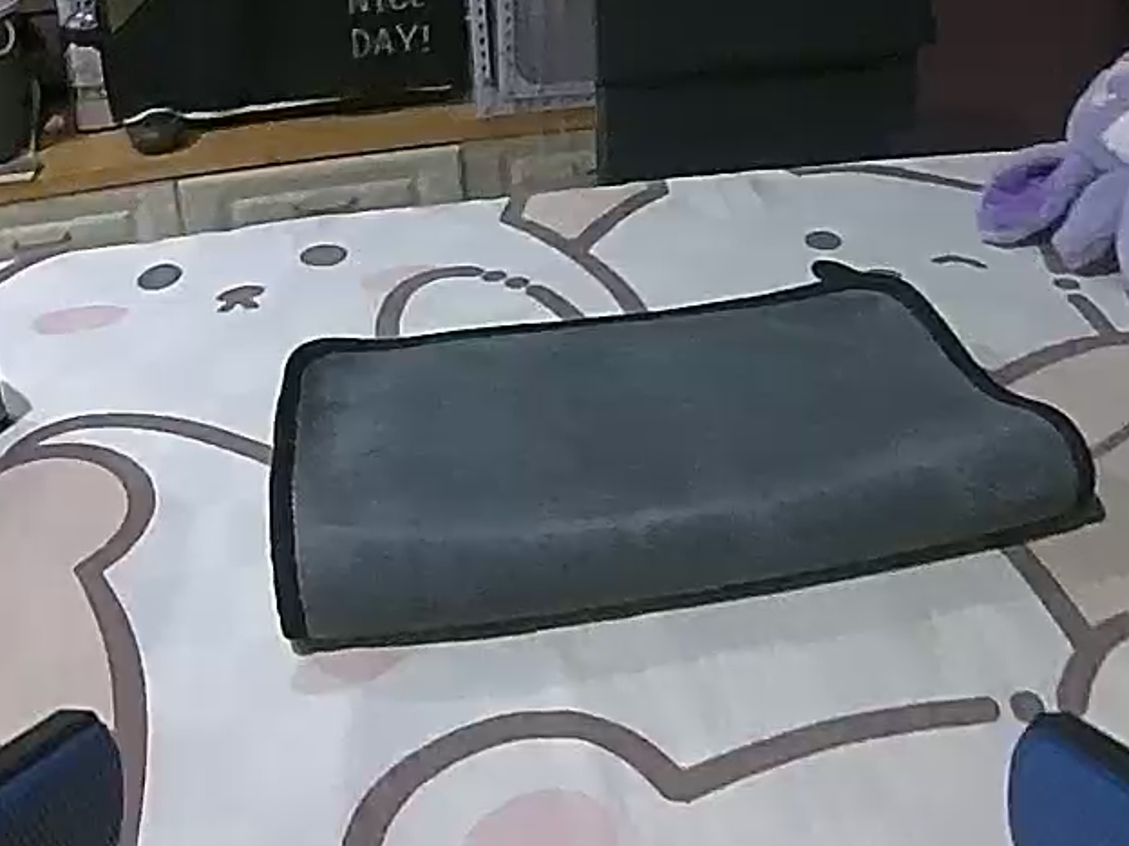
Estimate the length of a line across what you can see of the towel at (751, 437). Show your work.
True size ≈ 30.3 cm
Endpoints: (269, 509), (1028, 397)
Size in the image = √((1028 − 269)² + (509 − 397)²) = 767 px
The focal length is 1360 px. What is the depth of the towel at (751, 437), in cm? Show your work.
Distance from the camera = focal length × true size ÷ size in the image = 1360 × 30.3 ÷ 767 = 53.7 cm
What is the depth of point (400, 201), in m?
2.25
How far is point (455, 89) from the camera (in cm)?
225.8
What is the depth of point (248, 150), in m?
2.19
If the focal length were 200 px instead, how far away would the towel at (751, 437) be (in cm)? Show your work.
Distance from the camera = focal length × true size ÷ size in the image = 200 × 30.3 ÷ 767 = 7.9 cm
